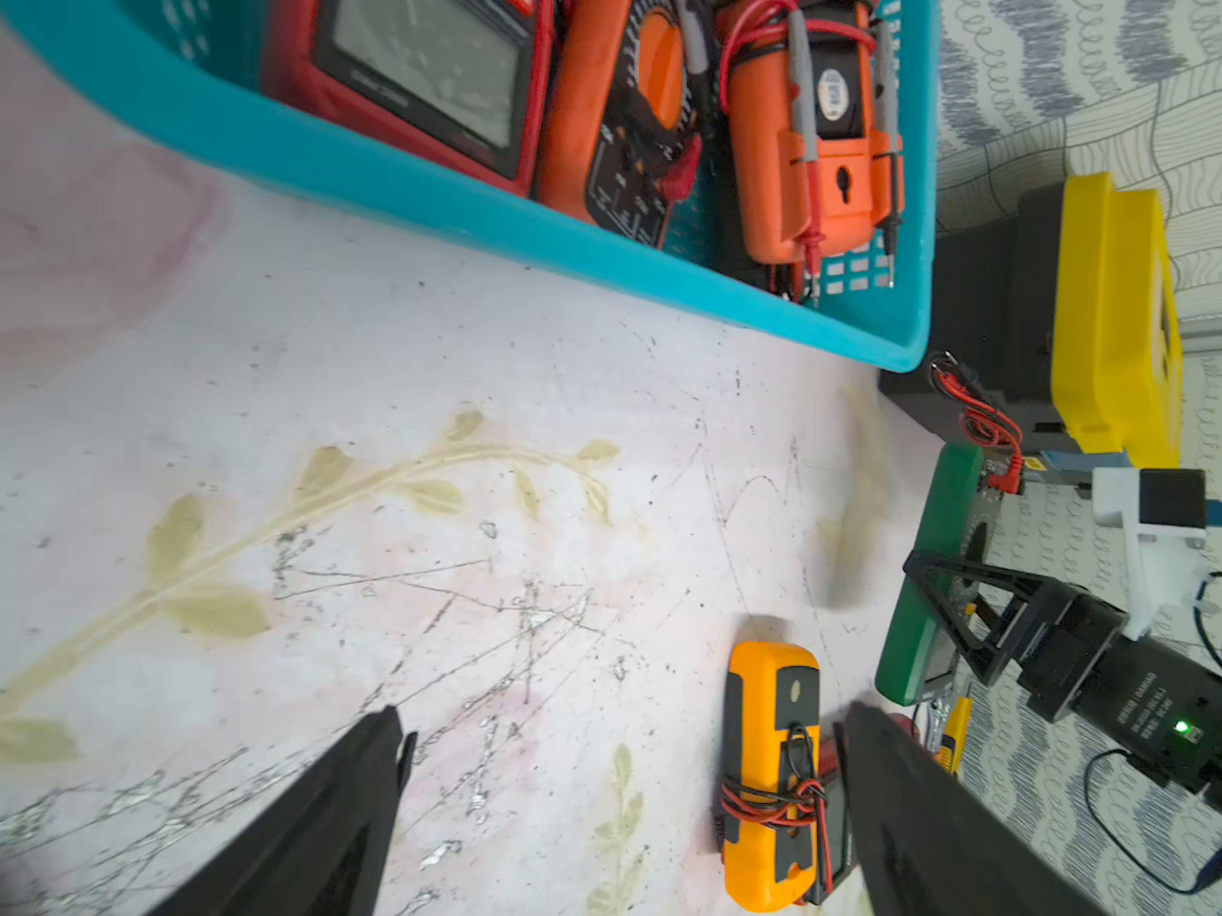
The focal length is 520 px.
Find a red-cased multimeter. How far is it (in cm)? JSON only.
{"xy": [425, 74], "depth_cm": 16.0}
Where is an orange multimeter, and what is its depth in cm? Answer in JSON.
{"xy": [620, 117], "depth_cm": 20.9}
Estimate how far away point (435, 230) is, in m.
0.113
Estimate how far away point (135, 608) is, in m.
0.158
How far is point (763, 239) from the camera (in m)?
0.255
